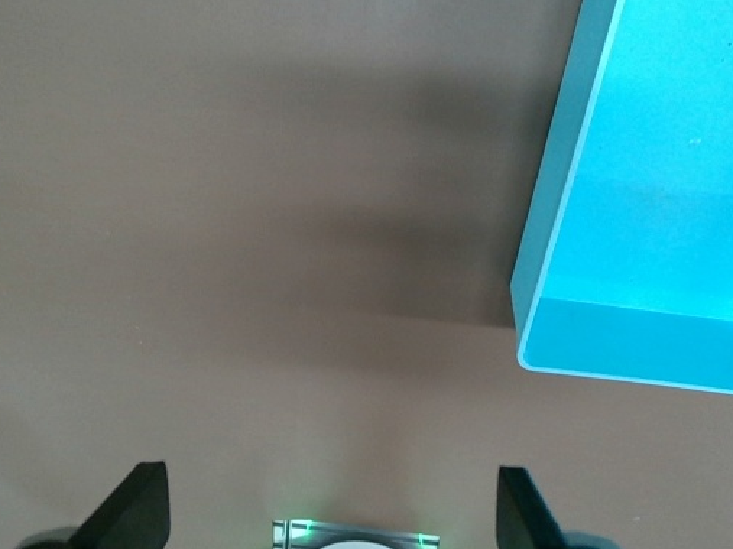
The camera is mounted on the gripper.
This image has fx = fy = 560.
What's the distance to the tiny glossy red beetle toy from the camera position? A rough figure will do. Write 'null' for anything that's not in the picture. null
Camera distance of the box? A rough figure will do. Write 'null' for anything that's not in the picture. The depth is 45 cm.
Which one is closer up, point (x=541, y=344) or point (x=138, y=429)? point (x=541, y=344)
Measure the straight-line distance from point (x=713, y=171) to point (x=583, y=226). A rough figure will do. Estimated: 11 cm.
